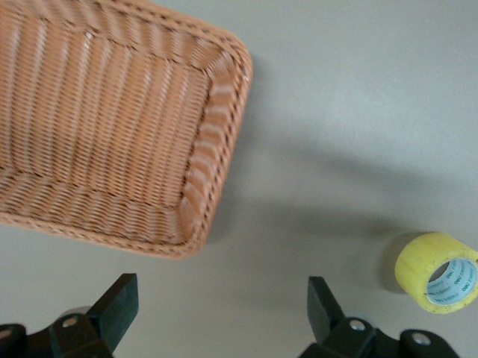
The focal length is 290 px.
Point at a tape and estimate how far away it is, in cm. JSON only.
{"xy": [435, 266], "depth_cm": 39.4}
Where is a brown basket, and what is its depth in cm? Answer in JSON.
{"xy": [123, 93], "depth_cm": 32.5}
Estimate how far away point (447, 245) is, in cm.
40.6
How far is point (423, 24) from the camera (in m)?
0.344
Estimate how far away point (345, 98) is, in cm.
36.0
